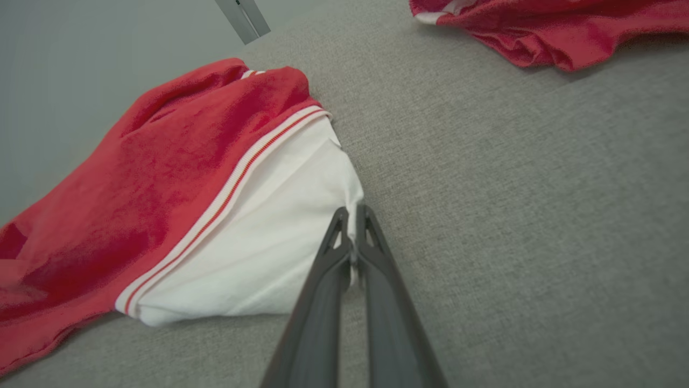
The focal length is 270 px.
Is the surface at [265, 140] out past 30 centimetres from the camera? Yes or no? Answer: No
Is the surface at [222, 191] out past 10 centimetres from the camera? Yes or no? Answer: Yes
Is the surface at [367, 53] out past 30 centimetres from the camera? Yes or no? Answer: No
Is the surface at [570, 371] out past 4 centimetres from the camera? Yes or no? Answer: Yes
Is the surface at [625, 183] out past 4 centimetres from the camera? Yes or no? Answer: Yes
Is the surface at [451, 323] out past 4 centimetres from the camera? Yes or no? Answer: Yes
